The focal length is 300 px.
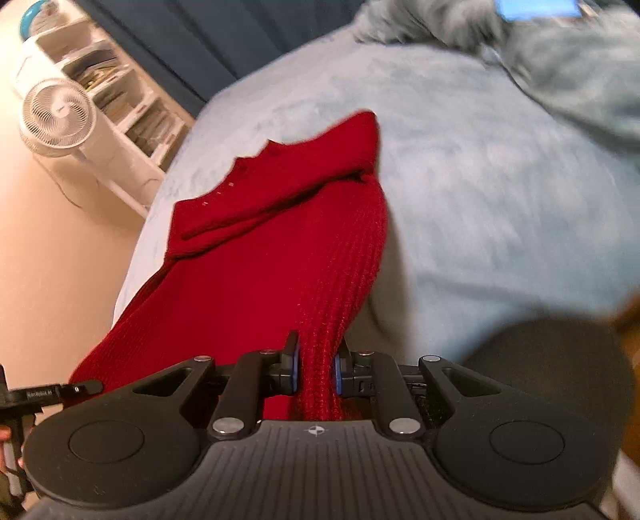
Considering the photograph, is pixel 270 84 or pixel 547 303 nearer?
pixel 547 303

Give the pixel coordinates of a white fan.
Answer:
(55, 116)

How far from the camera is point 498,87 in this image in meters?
0.40

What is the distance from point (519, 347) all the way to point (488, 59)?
22.28 inches

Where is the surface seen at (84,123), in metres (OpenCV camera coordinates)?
(-0.858, -0.548, 0.760)

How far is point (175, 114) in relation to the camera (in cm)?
137.7

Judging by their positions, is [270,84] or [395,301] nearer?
[395,301]

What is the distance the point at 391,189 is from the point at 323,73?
664 mm

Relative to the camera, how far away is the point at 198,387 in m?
0.07

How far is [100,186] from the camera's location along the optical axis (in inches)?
42.83

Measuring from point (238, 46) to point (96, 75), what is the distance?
0.71 metres

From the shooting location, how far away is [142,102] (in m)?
1.16

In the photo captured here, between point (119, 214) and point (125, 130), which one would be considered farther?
point (119, 214)

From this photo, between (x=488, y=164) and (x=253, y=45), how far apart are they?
1.36 meters

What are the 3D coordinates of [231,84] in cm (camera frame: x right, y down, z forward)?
(-44.2, -97.2, 129.9)

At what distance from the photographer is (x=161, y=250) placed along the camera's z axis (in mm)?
648

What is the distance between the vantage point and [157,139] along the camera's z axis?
1224 mm

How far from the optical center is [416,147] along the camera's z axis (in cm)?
42.1
